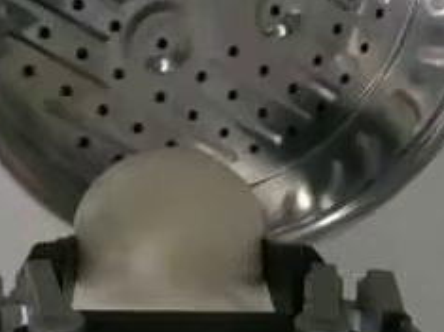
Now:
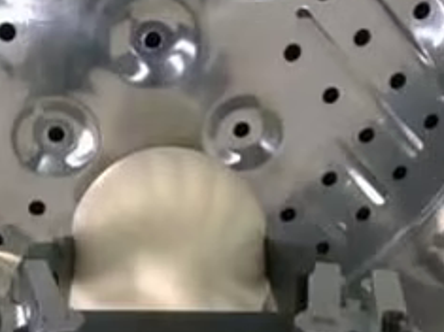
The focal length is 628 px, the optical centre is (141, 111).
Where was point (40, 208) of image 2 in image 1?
[162, 97]
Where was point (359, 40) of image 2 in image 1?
out of view
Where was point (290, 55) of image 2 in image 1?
out of view
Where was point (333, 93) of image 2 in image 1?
out of view
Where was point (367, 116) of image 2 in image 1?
out of view
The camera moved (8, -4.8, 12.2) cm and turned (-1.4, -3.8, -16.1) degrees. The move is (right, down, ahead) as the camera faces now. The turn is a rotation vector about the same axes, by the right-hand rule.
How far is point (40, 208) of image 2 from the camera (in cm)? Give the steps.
Same point in image 1: (162, 97)
Lens distortion: small
With the camera's turn undone = (162, 97) rotated by (1.4, 3.8, 16.1) degrees = (209, 94)
Shift in x = 209 - 40 = 169 px
Pixels from centre = 209 - 141 = 68 px
Depth = (focal length · move right - pixels from centre · move ahead) / shift = (628 · 8 - 68 · 12.2) / 169 = (5024 - 829.6) / 169 = 4194.4 / 169 = 24.8 cm
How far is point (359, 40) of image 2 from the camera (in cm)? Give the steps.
Same point in image 1: out of view, so can't triangulate
Depth by eye ≈ 23.4 cm
